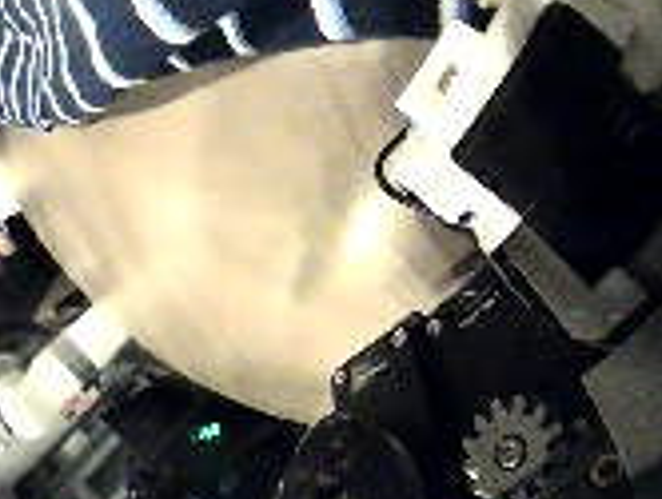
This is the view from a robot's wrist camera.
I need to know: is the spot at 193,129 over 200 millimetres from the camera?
No
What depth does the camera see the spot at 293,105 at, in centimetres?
That's 9.1 centimetres.
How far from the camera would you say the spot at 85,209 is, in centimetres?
Roughly 21.3 centimetres from the viewpoint.
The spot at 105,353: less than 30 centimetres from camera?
No
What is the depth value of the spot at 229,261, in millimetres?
Roughly 158 millimetres from the viewpoint.
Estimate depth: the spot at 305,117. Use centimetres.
Maybe 9.2 centimetres.
